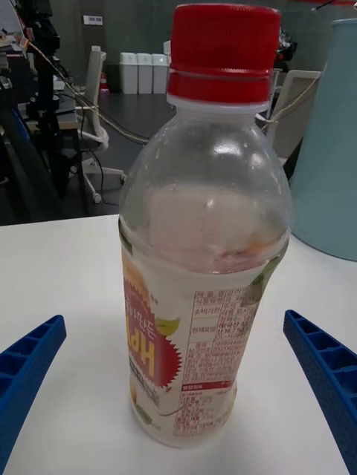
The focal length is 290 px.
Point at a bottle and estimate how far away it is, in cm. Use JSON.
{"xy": [202, 223], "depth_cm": 8.9}
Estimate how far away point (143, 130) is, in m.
3.698
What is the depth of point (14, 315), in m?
0.248
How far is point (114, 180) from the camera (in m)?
2.402
